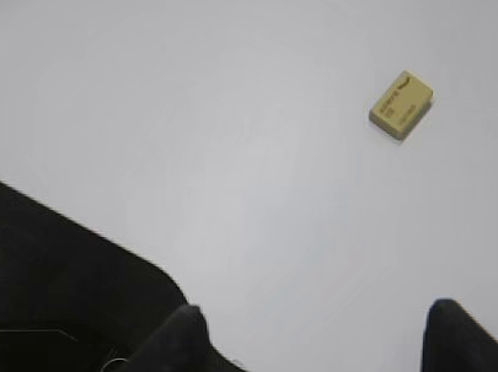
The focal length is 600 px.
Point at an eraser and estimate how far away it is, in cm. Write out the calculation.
Pixel: (406, 101)
Endpoints: (383, 129), (421, 82)
Apparent size = √((421 − 383)² + (129 − 82)²) = 60 px
Real size ≈ 3.4 cm
Distance = focal length × real size ÷ apparent size = 600 × 3.4 ÷ 60 = 34.0 cm
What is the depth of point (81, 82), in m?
0.343
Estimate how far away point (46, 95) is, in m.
0.341
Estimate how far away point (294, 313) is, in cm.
30.9
